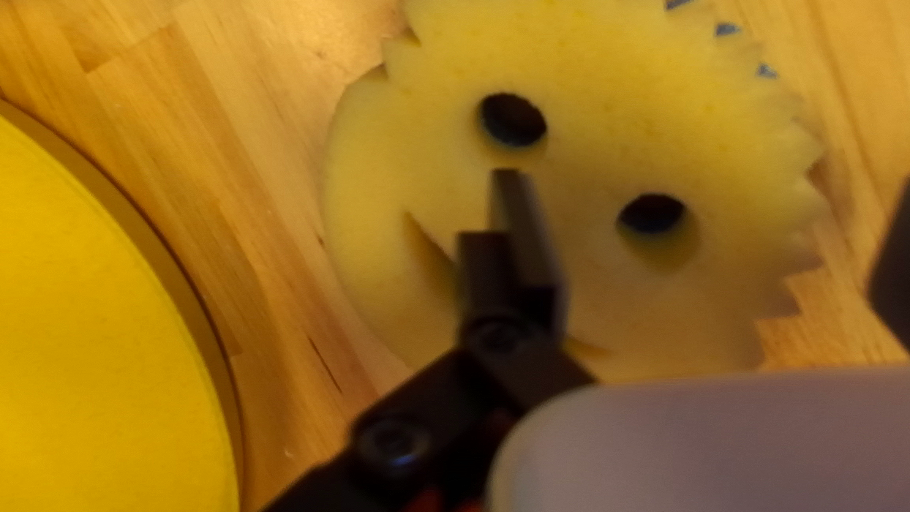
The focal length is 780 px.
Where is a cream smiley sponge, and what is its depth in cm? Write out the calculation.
Pixel: (559, 79)
Edge pixels: (329, 134), (807, 170)
Span in pixels = √((807 − 329)² + (170 − 134)²) = 479 px
Physical span ≈ 9.5 cm
Distance = focal length × physical span ÷ span in pixels = 780 × 9.5 ÷ 479 = 15.5 cm
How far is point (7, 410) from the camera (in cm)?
27.7
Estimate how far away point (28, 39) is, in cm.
22.3
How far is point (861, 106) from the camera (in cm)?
16.9
